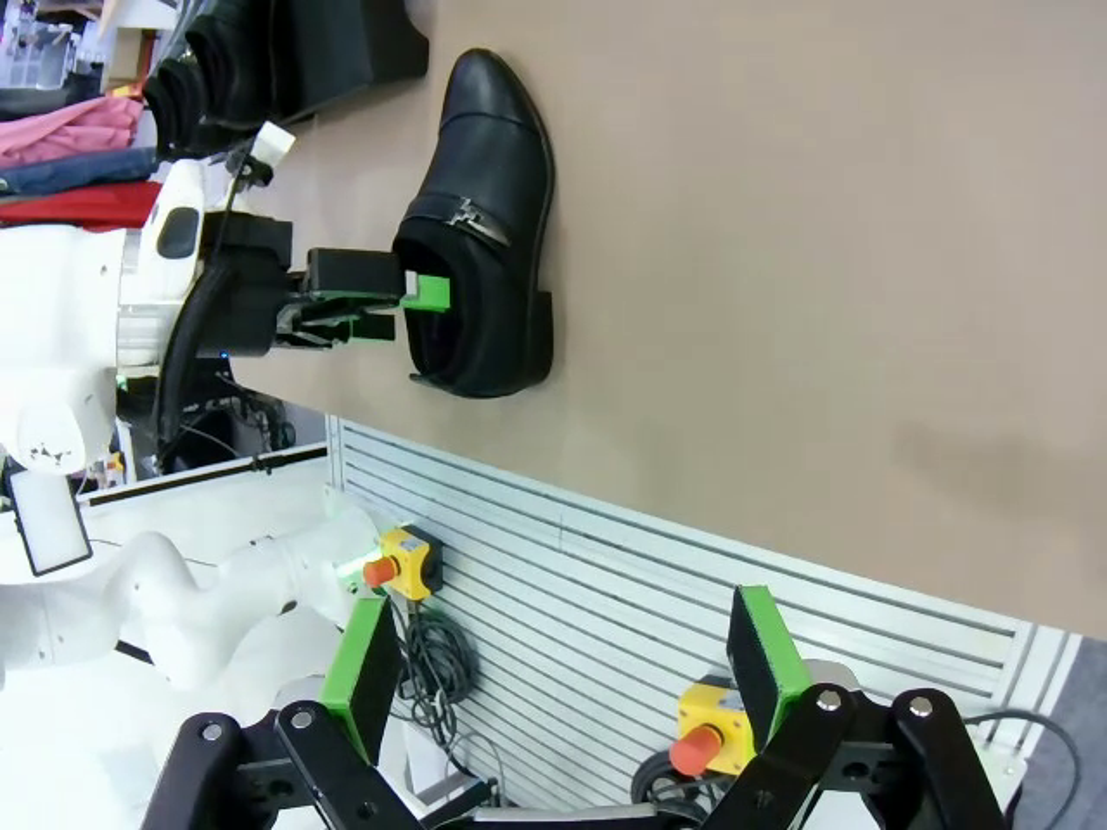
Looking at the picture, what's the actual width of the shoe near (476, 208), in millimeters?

Around 101 mm across.

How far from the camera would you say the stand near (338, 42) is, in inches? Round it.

19 in, roughly.

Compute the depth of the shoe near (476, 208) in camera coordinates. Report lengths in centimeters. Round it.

I'd estimate 40 cm.

